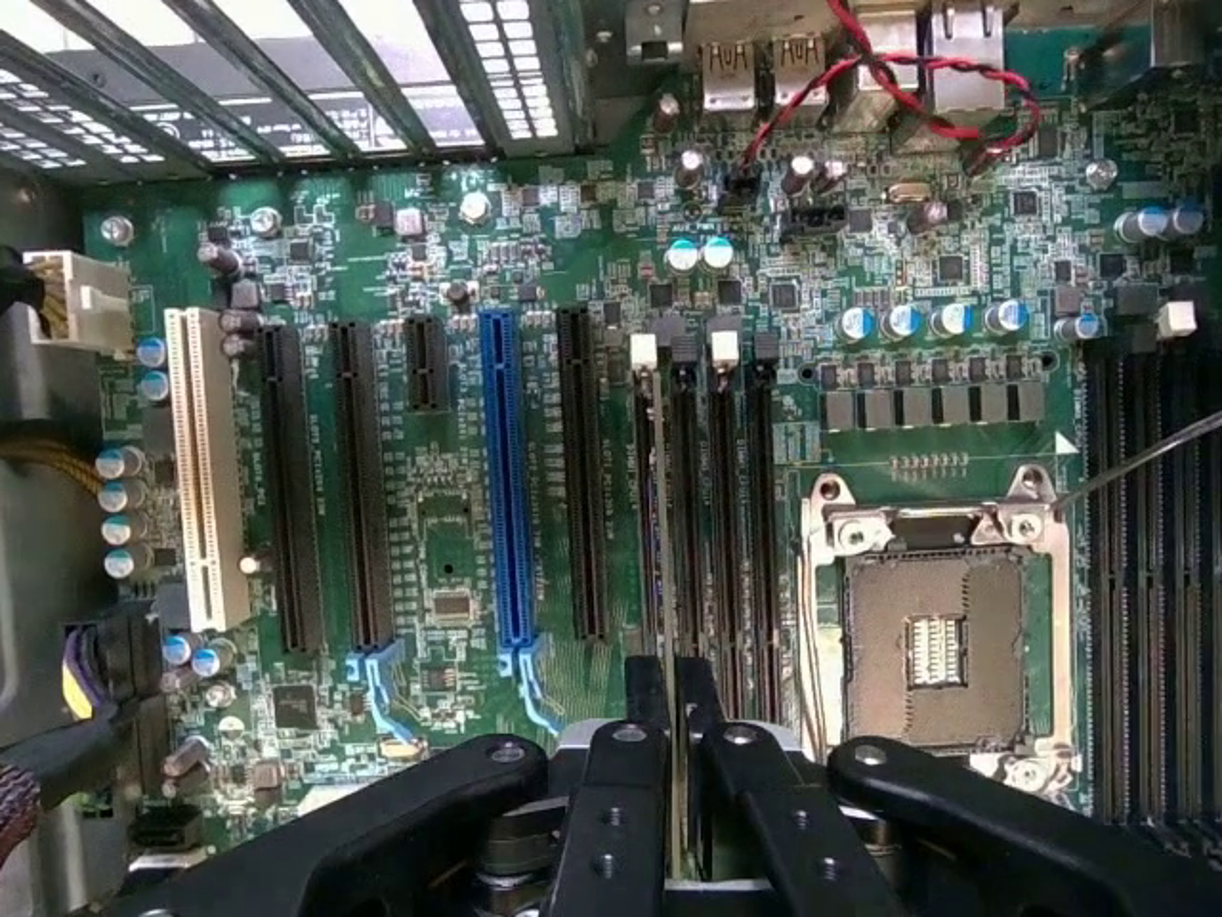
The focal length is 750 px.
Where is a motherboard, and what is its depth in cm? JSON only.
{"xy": [468, 434], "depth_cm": 21.0}
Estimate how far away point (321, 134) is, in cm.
18.6
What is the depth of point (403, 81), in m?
0.16
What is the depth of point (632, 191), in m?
0.20
